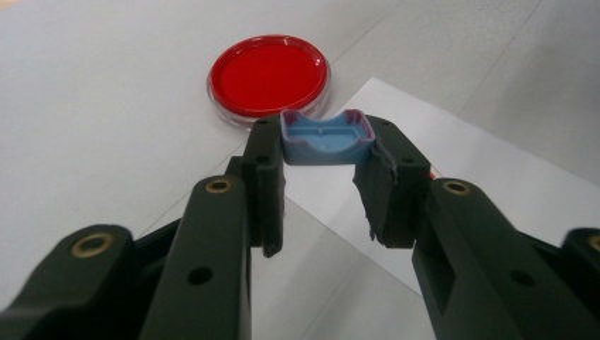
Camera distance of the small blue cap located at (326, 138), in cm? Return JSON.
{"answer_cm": 8.1}

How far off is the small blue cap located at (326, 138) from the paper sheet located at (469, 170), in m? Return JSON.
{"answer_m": 0.121}

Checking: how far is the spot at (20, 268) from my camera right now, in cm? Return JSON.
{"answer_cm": 14.9}

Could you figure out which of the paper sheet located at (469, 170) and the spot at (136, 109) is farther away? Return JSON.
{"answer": "spot at (136, 109)"}

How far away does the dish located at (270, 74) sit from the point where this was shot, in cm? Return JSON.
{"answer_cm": 19.9}

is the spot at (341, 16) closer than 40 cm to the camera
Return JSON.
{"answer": true}

